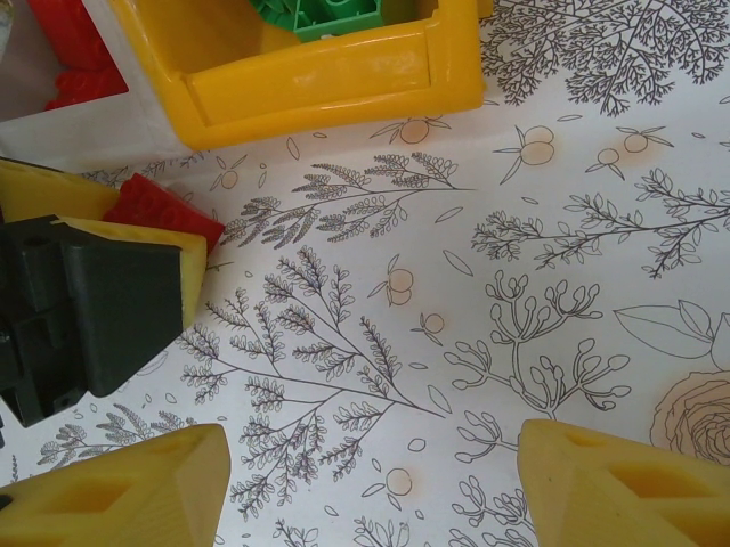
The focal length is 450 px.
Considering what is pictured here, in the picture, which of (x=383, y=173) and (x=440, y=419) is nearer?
(x=440, y=419)

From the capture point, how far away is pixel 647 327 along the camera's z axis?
13.3cm

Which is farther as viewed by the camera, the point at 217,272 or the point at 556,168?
the point at 217,272

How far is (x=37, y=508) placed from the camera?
6.1cm

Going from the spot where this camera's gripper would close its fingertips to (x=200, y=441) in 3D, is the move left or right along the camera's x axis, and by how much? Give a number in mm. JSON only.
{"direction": "left", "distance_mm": 32}

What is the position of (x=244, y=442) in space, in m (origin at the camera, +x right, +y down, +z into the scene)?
(-0.049, 0.067, 0.176)

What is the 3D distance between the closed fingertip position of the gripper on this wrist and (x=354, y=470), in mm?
72

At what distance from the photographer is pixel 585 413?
0.134 m

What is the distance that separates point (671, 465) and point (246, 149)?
0.638ft

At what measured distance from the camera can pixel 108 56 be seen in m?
0.228

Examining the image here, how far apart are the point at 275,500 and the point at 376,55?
0.527ft

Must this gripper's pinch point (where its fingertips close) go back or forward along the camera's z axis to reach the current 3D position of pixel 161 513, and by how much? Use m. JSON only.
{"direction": "back", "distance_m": 0.027}

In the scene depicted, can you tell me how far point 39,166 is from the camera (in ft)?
0.629

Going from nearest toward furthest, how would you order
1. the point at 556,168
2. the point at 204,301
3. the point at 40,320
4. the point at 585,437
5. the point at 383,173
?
the point at 585,437 < the point at 40,320 < the point at 556,168 < the point at 383,173 < the point at 204,301

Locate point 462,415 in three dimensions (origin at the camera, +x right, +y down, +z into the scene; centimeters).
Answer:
(3.1, 4.7, 14.7)

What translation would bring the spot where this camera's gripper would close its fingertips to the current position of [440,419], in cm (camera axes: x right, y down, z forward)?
(2.3, 1.4, 5.6)

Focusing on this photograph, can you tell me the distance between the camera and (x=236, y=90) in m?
0.160

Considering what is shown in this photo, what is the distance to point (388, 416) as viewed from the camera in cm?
15.6

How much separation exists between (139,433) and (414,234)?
0.150m

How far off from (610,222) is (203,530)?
0.140 metres

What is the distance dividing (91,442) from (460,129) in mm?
215

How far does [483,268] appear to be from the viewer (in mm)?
155

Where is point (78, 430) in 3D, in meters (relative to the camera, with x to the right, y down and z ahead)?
(-0.139, 0.075, 0.211)

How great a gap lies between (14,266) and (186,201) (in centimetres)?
9.7

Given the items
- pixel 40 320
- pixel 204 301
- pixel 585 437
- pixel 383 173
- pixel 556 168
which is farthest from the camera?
pixel 204 301

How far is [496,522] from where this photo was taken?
0.448 ft

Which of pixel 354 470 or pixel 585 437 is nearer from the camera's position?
pixel 585 437
